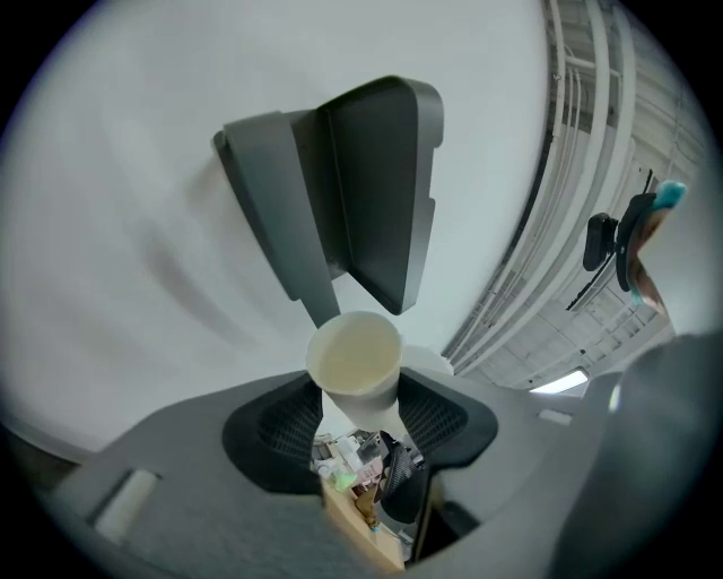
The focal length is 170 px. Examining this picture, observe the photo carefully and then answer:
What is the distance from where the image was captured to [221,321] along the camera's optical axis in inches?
5.87

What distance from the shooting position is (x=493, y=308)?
164.2 cm

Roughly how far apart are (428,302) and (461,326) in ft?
6.64

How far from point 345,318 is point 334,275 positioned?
0.13 meters

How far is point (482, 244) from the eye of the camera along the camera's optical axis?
588 mm

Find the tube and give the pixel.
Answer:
[355, 363]

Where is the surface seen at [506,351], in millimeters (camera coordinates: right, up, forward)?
(2210, -923, 1982)

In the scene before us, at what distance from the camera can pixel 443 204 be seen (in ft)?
0.88

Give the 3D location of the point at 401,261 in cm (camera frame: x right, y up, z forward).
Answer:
(3.1, 1.9, 11.8)

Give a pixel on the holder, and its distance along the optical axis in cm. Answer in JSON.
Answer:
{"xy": [363, 191], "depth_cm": 11.5}

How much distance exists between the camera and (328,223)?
15.7 centimetres

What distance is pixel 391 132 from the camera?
66 mm

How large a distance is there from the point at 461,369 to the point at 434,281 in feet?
10.20

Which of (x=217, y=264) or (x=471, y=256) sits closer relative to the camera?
(x=217, y=264)

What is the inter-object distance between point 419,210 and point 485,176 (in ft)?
1.34

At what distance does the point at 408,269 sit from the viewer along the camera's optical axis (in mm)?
116

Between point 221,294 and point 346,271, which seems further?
point 346,271

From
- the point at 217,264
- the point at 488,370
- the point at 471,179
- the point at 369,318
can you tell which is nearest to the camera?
the point at 369,318

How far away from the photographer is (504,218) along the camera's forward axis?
633mm
